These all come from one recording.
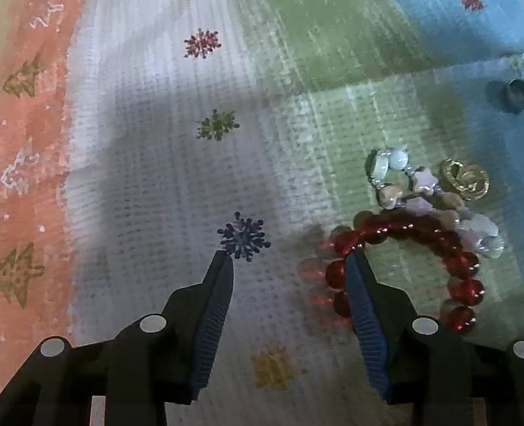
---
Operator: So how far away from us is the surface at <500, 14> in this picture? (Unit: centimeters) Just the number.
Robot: 17.4
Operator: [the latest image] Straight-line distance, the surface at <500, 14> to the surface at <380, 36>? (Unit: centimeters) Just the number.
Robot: 10.7
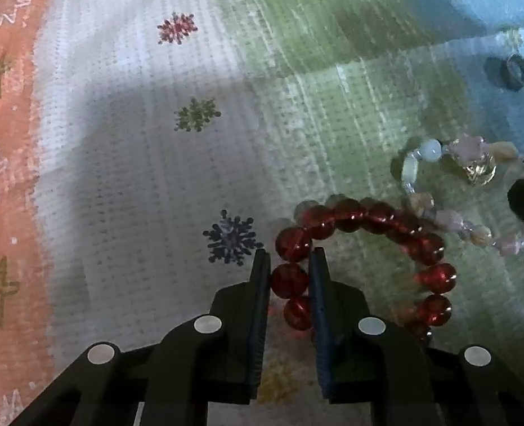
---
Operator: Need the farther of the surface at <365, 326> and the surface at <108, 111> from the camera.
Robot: surface at <108, 111>
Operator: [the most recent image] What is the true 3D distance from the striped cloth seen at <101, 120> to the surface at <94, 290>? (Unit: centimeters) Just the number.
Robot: 8.0
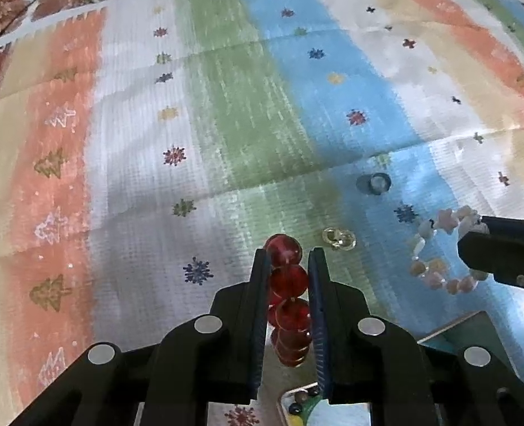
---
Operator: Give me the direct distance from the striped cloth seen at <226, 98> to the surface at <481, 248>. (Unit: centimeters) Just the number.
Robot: 30.1
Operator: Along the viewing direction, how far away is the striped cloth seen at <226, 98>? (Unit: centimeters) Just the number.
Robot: 35.7
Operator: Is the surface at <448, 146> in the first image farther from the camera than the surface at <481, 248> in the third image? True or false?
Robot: true
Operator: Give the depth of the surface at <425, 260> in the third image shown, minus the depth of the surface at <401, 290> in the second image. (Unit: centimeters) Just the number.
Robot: 13.9
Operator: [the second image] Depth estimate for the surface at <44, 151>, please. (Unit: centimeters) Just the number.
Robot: 15.0
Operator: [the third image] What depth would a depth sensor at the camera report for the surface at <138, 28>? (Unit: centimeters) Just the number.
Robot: 42.5
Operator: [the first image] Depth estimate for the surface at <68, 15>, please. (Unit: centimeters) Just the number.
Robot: 20.6
